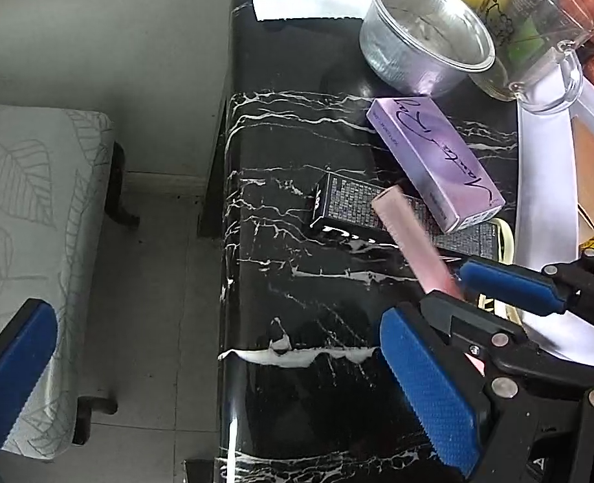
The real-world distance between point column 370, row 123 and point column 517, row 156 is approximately 13.8 centimetres.
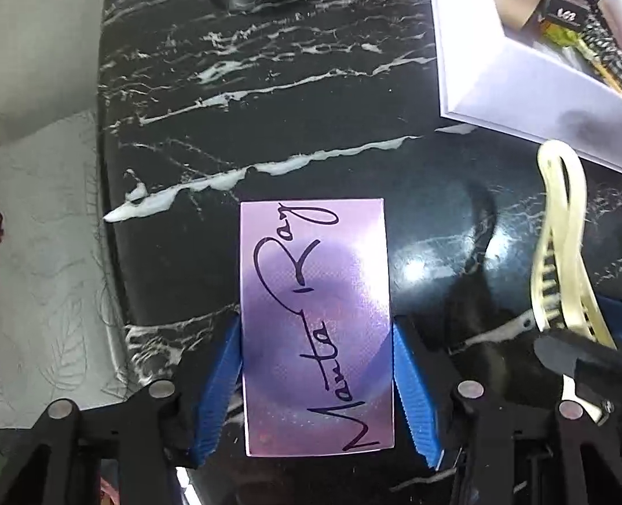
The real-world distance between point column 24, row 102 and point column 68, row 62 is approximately 13.4 centimetres.
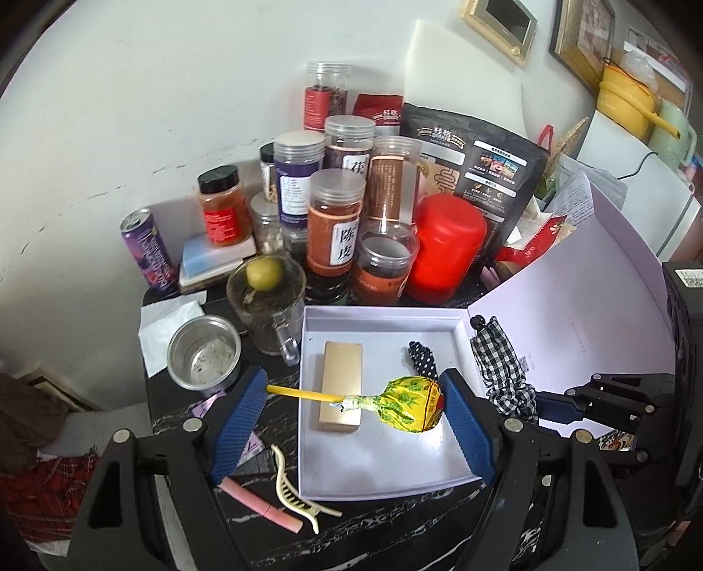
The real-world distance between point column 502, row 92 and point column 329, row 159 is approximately 44.8 centimetres.
